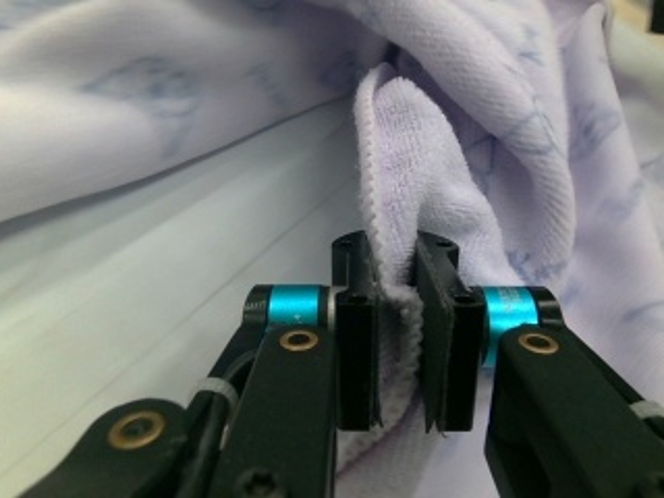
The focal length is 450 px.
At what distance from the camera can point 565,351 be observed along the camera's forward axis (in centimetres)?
6.7

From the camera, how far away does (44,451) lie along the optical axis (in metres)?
0.098

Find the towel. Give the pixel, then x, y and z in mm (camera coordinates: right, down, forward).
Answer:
(447,135), at (29, -28, 111)

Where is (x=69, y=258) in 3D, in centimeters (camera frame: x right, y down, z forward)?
(-7.0, 0.2, 12.2)

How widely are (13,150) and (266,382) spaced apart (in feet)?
0.324

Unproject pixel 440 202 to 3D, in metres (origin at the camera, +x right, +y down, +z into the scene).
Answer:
(0.026, -0.011, 0.107)

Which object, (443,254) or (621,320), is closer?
(443,254)

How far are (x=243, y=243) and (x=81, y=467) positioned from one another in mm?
89

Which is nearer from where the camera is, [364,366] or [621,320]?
[364,366]

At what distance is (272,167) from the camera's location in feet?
0.505

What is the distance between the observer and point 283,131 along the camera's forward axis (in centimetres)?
16.4

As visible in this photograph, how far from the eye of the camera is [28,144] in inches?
4.60

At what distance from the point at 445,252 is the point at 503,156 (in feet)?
0.198

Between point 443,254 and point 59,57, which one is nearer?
point 443,254

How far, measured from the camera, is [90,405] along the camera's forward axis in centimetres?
10.5

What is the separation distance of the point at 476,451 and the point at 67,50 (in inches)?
5.76

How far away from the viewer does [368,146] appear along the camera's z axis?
10.0 cm

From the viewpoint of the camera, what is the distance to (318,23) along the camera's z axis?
0.499 feet
